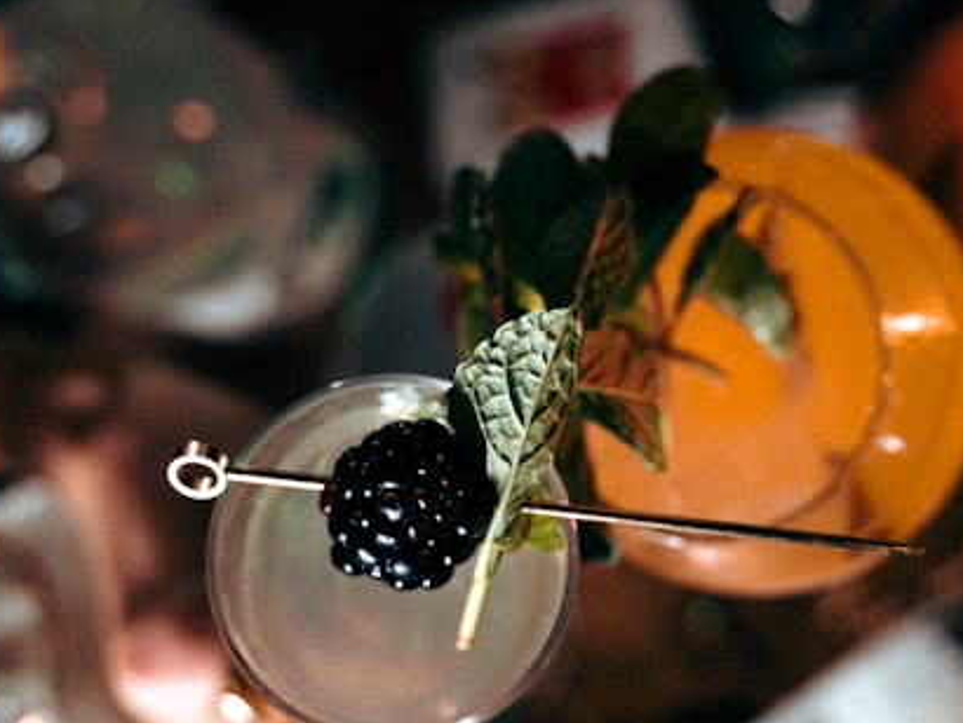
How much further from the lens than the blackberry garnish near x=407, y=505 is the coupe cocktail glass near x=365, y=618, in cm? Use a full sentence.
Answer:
The depth of the coupe cocktail glass near x=365, y=618 minus the depth of the blackberry garnish near x=407, y=505 comes out to 3.6 cm.
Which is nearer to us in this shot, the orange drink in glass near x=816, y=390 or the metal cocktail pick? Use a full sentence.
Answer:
In the comparison between the orange drink in glass near x=816, y=390 and the metal cocktail pick, the closer to the camera is the metal cocktail pick.
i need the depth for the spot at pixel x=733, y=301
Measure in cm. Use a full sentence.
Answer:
The distance between the camera and the spot at pixel x=733, y=301 comes out to 28.5 cm.
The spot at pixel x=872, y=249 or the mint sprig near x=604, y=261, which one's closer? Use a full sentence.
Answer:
Between the mint sprig near x=604, y=261 and the spot at pixel x=872, y=249, the lens is nearest to the mint sprig near x=604, y=261.
